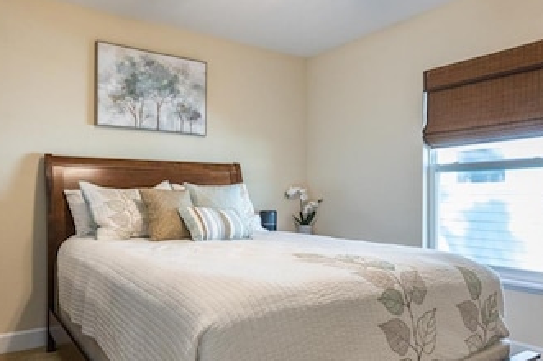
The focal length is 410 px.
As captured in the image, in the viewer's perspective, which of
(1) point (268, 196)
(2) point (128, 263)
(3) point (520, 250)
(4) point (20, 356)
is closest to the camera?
(2) point (128, 263)

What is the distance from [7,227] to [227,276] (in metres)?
2.08

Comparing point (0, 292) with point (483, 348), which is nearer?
point (483, 348)

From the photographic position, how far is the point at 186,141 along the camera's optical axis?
3471 millimetres

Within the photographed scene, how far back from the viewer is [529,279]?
9.37ft

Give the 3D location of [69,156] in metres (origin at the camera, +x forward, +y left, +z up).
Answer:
(2.82, 1.48, 0.17)

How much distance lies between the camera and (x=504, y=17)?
3.00 meters

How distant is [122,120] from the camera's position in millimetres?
3089

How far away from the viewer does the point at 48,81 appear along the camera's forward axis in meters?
2.79

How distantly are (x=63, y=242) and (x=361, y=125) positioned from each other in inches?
105

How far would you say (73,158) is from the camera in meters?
2.80

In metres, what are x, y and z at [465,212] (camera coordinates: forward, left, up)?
(3.22, -1.37, -0.25)

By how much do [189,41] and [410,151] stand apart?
2.03 meters

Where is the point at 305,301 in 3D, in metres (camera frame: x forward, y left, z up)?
(1.23, -0.09, -0.37)

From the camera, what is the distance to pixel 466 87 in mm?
3149

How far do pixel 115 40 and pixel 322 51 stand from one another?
6.58 ft

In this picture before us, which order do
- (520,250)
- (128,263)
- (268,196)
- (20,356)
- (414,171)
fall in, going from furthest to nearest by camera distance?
(268,196) > (414,171) > (520,250) > (20,356) > (128,263)

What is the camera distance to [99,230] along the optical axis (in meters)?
2.38

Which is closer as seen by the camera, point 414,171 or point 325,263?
point 325,263

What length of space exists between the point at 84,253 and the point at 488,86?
2791 mm

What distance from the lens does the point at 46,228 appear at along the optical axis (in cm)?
267

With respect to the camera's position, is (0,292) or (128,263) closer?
(128,263)

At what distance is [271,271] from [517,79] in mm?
2329
